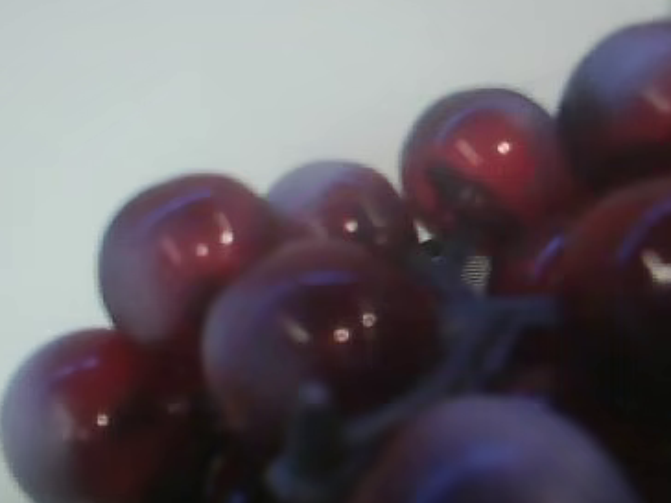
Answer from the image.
Need depth of the spot at (179, 10) from the camera. Give it in inches. A rough figure will do. -> 24 inches
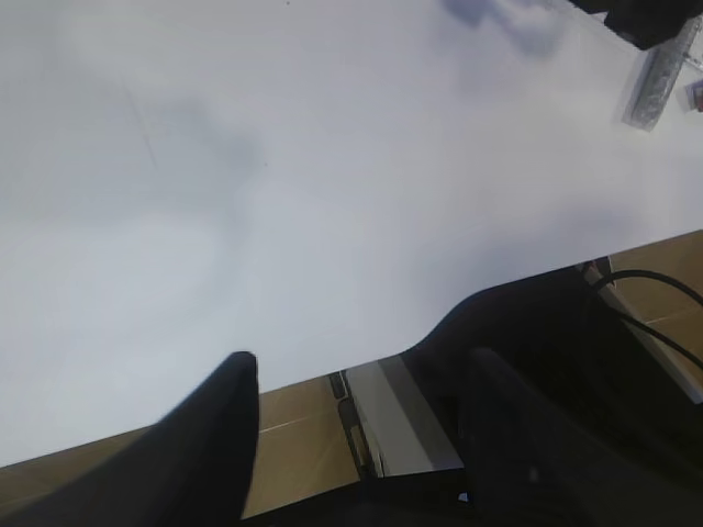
Need depth of the spot at (459, 255) from the camera. Give it in inches. A rough figure will do. -> 13 inches
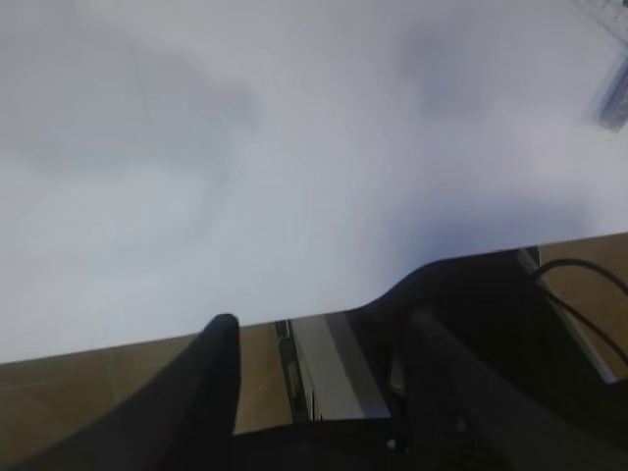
Need depth of the spot at (103, 358) from the camera. Give it in inches. A rough figure will do. -> 45 inches
